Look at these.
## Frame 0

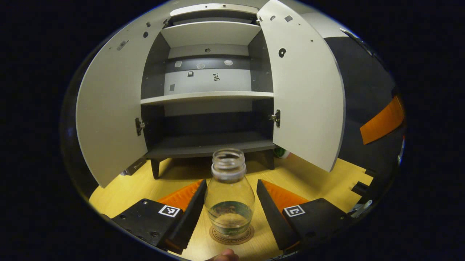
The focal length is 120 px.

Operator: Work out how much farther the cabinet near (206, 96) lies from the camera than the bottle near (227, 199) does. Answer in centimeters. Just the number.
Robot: 20.6
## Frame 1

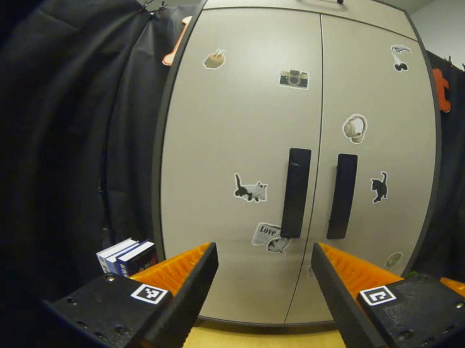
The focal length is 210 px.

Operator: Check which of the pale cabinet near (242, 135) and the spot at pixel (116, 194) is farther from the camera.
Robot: spot at pixel (116, 194)
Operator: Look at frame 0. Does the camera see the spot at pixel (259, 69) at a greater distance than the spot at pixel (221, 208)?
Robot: Yes.
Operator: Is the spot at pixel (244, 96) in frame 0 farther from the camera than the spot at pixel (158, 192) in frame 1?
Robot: Yes.
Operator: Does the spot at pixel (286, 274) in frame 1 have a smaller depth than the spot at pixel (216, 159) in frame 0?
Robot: No.
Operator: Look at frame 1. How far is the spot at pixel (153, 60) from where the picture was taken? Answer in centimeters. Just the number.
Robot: 64.8
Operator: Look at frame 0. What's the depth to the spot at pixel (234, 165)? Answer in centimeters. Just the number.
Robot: 10.9
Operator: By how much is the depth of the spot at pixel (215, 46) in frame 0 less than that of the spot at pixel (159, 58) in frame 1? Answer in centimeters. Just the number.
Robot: 13.0
